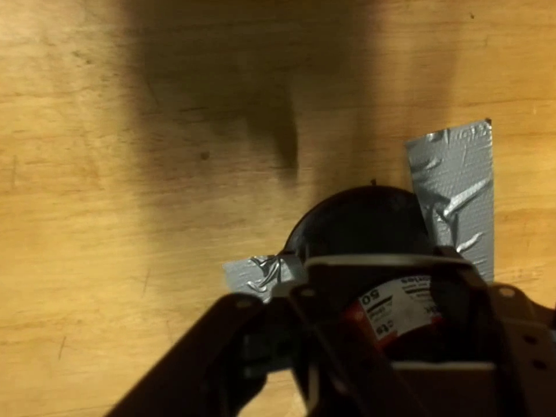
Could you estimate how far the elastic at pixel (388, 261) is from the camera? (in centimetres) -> around 15.9 cm
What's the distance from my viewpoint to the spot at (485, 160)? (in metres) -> around 0.229 m
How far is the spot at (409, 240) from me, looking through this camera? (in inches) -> around 9.0 in
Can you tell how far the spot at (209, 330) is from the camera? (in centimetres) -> around 10.7 cm
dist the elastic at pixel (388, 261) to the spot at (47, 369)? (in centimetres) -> around 22.5 cm
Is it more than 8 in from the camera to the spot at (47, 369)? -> yes
